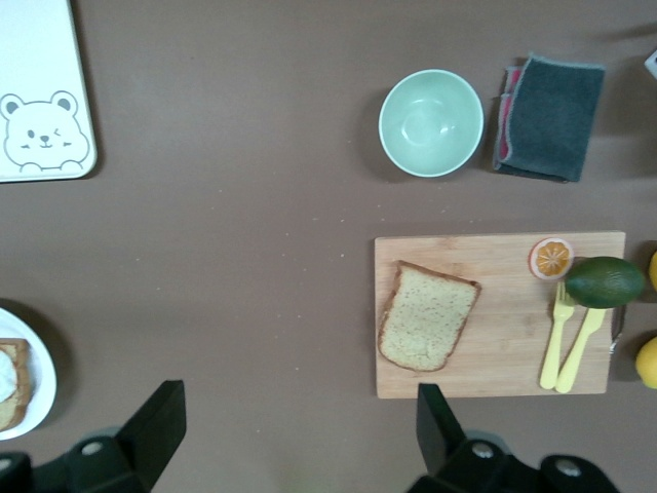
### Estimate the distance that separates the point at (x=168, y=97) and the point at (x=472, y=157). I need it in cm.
40.2 cm

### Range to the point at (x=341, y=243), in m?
0.546 m

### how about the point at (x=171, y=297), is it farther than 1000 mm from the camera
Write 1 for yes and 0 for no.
0

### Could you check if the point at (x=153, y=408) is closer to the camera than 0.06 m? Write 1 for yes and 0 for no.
0

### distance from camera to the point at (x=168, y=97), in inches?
20.2 in

